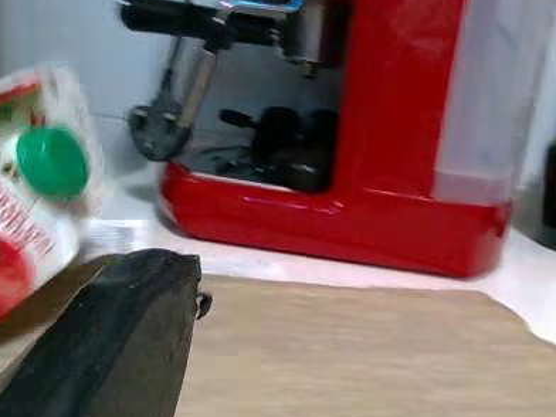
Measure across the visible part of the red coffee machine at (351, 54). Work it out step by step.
True size ≈ 31.2 cm
Opposite edges: (125, 21), (535, 81)
Size in the image = √((535 - 125)² + (81 - 21)²) = 414 px
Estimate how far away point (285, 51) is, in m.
0.438
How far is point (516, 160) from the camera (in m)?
0.403
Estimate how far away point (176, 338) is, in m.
0.087
